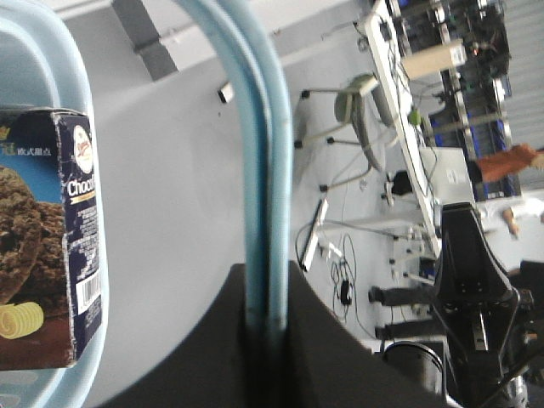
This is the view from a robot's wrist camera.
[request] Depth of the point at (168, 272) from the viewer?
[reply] 146.7 centimetres
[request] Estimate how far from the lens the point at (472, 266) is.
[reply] 33.8 centimetres
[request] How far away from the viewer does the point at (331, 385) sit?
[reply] 6.2 centimetres
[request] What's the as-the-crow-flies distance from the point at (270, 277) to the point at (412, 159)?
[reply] 190.3 centimetres
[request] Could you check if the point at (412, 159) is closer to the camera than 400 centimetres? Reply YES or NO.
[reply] YES
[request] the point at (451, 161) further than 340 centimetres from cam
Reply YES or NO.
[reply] NO
